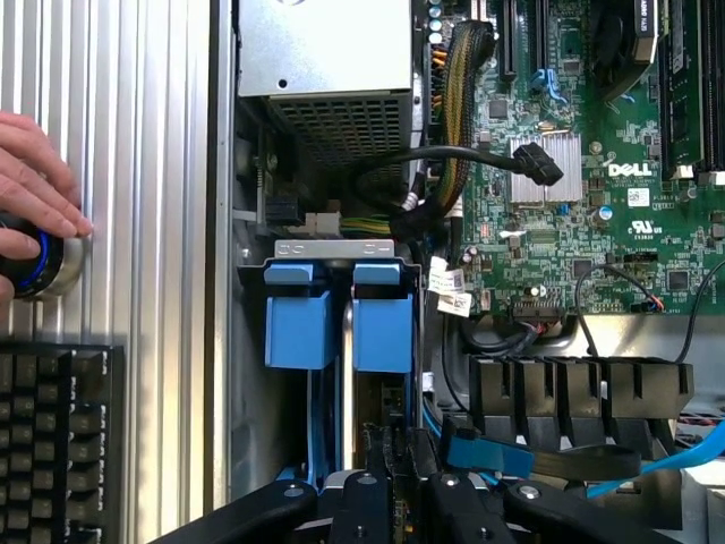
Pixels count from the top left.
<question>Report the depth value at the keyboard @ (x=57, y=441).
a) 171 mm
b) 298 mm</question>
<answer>b</answer>
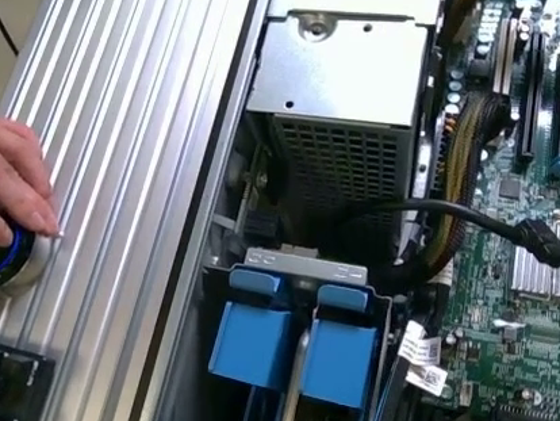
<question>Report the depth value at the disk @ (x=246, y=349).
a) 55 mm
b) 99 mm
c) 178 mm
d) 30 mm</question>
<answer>c</answer>
